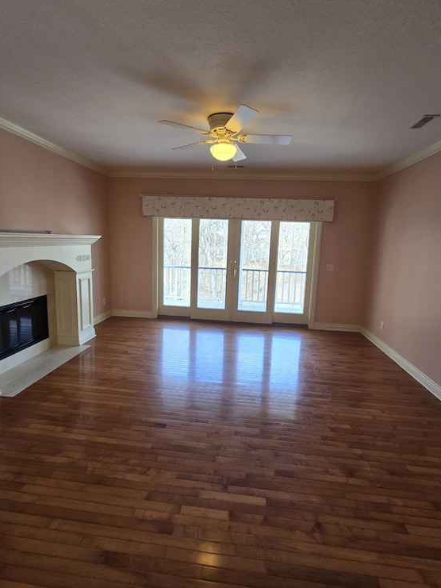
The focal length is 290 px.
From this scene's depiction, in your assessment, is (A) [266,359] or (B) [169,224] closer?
(A) [266,359]

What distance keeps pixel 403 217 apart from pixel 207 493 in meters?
3.86

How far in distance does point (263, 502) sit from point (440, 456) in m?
1.42

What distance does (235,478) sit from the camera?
191cm

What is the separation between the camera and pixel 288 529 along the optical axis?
5.24 ft

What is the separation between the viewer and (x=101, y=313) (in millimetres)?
5142

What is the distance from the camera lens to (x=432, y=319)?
3114mm

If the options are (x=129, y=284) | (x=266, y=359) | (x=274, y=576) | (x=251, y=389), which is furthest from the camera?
(x=129, y=284)

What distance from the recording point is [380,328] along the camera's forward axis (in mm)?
4366

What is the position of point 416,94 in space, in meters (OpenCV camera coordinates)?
(1.44, -1.47, 2.05)

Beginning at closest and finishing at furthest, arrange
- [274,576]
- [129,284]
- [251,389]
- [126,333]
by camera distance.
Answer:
[274,576]
[251,389]
[126,333]
[129,284]

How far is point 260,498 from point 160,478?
24.8 inches

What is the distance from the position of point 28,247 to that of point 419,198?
4.43 m

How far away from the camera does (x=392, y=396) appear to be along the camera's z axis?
3.00 m

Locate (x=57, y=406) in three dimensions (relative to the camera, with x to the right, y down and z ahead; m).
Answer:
(-1.45, 0.99, 2.61)

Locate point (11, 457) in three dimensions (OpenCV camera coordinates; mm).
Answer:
(-1429, 1109, 2015)

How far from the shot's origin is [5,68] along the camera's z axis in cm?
187

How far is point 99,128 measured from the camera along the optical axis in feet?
9.67

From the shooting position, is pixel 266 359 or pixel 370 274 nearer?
pixel 266 359

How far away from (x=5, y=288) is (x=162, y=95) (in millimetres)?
2576

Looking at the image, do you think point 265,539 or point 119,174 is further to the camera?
point 119,174

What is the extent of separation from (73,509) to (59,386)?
154cm

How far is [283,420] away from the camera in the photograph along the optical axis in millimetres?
2524
